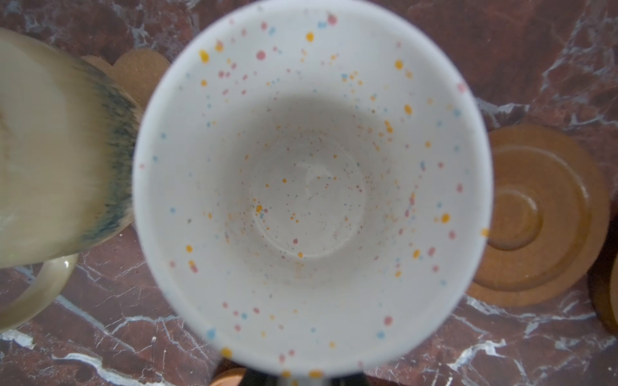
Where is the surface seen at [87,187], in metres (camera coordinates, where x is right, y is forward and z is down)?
(-0.092, 0.094, -0.003)

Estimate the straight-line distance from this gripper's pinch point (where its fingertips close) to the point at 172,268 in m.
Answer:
0.060

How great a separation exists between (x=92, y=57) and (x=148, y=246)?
19.6 cm

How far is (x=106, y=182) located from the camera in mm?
101

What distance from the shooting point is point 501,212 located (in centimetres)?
14.5

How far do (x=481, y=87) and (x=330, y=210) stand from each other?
0.420 ft

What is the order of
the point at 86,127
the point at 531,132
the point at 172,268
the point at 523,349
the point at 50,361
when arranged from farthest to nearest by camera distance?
the point at 50,361 → the point at 523,349 → the point at 531,132 → the point at 86,127 → the point at 172,268

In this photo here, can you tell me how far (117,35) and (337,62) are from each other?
19.1 centimetres

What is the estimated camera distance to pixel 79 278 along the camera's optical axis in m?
0.181

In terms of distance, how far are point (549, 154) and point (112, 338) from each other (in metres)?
0.346

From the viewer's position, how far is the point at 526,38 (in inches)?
5.53

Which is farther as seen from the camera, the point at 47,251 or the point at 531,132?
the point at 531,132

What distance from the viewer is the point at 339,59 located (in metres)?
0.065

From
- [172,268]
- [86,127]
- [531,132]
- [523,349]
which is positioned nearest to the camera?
[172,268]

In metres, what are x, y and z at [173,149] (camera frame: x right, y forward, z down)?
(-0.036, 0.062, -0.012)

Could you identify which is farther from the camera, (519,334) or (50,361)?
(50,361)

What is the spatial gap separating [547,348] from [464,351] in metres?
0.056

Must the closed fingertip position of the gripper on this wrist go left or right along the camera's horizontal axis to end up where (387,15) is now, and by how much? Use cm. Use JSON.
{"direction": "right", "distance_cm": 2.2}

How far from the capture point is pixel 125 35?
0.162 metres

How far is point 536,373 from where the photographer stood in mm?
157

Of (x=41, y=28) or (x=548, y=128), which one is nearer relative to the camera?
(x=548, y=128)

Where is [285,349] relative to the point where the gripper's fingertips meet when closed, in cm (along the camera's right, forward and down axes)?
(-0.3, -3.7, -1.3)

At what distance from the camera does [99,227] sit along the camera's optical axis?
0.108 m

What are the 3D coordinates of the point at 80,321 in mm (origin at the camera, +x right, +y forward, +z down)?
(-186, 184, 101)

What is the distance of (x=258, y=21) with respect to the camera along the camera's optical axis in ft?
0.181

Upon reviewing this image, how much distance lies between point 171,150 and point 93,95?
7.5cm

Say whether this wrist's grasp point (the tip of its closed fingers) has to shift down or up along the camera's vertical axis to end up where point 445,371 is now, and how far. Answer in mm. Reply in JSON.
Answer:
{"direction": "down", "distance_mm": 72}
